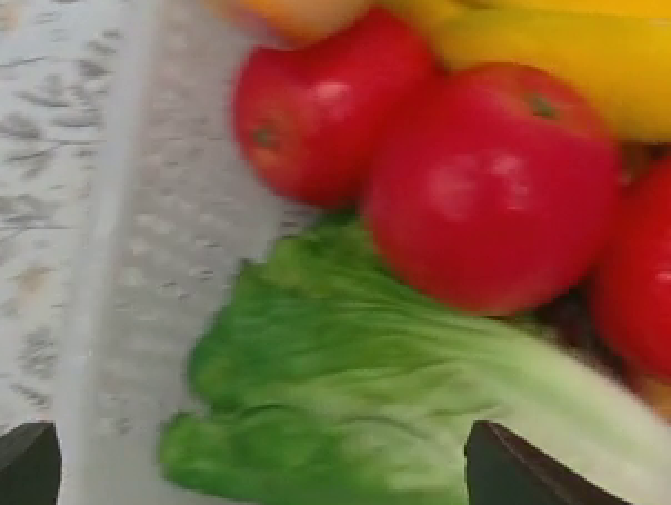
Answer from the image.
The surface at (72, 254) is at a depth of 39.1 centimetres.
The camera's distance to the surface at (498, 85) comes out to 26.8 centimetres.
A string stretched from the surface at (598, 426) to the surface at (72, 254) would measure 23.8 centimetres.
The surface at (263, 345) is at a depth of 28.4 centimetres.
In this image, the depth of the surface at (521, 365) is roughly 27.8 centimetres.
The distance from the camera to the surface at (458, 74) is 27.8 centimetres.
